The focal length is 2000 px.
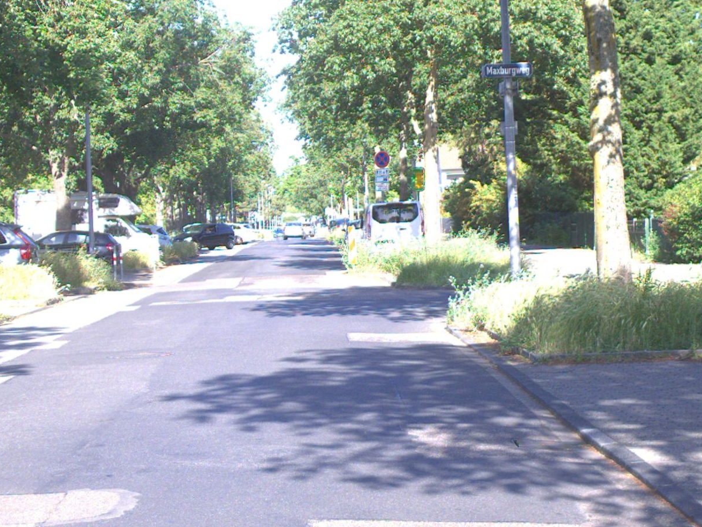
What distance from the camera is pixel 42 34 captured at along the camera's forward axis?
131 ft

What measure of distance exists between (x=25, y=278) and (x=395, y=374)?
22235 mm

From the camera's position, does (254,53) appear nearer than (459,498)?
No

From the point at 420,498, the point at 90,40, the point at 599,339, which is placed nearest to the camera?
the point at 420,498

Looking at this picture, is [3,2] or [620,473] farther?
[3,2]

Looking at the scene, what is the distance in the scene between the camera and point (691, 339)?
1951 centimetres

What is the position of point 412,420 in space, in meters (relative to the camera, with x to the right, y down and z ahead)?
(0.46, 1.18, 15.16)

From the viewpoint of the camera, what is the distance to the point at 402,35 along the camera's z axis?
4937 cm

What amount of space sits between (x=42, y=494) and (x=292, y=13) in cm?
4403

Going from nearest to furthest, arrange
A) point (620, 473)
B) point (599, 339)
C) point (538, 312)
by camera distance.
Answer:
point (620, 473)
point (599, 339)
point (538, 312)

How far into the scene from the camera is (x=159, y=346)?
24.3m

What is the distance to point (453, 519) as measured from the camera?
10440mm

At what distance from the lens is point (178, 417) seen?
1530 centimetres

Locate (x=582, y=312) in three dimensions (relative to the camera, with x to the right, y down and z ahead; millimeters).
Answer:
(2397, 501, 20792)

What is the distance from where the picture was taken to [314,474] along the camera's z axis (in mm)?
12075

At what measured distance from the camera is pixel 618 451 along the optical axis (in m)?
13.3

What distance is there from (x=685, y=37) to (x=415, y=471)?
157ft

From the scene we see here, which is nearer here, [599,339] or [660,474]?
[660,474]

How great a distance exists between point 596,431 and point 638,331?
5.88 metres

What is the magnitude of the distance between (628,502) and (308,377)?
8052 millimetres

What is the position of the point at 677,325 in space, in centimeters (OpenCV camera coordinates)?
(327, 62, 2007)

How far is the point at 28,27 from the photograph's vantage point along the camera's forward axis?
3975 cm

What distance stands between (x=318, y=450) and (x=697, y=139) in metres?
48.1
